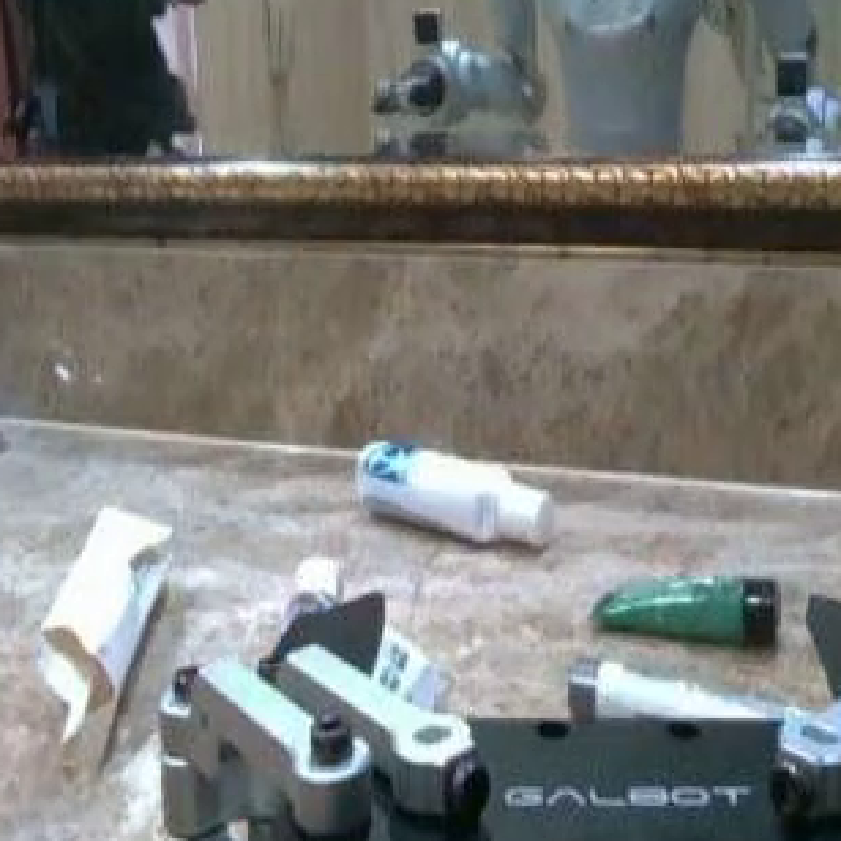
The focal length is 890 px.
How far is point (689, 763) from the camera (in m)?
0.131
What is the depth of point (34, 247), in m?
0.750
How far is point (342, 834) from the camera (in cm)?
11.9
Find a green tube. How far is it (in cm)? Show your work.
Pixel: (727, 613)
Opposite edges: (599, 602), (776, 615)
Apparent span = √((776 - 599)² + (615 - 602)²) = 177 px
Physical span ≈ 9.2 cm
Depth = focal length × physical span / apparent span = 890 × 9.2 / 177 = 46.3 cm
